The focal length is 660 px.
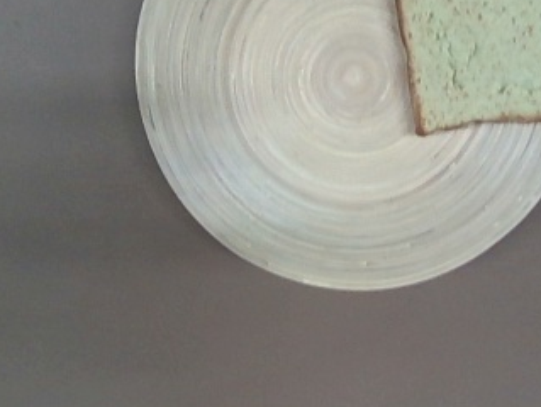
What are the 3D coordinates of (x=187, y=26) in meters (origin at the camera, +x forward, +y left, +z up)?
(0.451, 0.056, 0.120)

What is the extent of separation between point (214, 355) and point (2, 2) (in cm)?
31.9

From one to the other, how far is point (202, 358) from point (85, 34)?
276 millimetres

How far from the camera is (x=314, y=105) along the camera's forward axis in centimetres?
47.6

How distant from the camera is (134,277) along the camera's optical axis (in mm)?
545

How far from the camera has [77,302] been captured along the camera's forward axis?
1.830 feet

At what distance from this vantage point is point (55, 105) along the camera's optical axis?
0.508 meters

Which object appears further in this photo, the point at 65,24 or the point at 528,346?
the point at 528,346

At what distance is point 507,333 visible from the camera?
521 millimetres

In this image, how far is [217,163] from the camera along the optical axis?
0.483 metres

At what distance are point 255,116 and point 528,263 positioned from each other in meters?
0.240

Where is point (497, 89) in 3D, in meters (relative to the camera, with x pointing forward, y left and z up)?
(0.419, -0.148, 0.074)

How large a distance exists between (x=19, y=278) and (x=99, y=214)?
9.4 cm

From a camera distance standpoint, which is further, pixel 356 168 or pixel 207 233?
pixel 207 233

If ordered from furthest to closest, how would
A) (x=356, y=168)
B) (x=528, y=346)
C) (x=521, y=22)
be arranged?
1. (x=528, y=346)
2. (x=356, y=168)
3. (x=521, y=22)

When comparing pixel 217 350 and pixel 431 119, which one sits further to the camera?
pixel 217 350

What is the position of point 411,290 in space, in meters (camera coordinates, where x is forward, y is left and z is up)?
(0.521, -0.113, -0.070)

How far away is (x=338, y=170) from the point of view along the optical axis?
485 millimetres

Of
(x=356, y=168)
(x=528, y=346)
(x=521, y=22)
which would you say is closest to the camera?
(x=521, y=22)

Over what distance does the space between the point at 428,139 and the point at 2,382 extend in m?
0.424

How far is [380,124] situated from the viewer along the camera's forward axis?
47.4cm

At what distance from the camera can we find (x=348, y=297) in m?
0.530

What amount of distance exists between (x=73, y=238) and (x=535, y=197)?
1.169 ft
